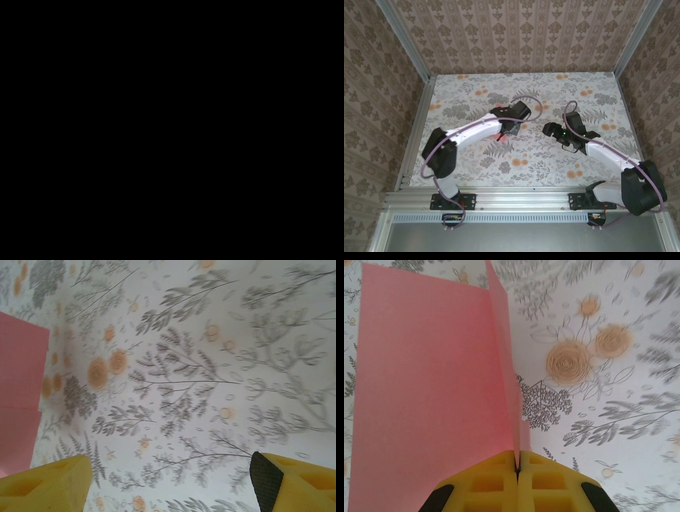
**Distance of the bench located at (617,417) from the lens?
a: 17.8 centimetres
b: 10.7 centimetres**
a

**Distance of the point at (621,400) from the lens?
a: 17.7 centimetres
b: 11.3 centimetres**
a

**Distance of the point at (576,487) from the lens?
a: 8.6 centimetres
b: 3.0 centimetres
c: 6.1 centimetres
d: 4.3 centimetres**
c

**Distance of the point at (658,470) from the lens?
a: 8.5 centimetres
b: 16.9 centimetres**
b

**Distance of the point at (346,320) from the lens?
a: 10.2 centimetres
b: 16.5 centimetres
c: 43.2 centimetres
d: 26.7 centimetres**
d

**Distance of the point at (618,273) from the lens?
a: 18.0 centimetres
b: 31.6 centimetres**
a

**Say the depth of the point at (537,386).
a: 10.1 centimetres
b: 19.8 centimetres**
b

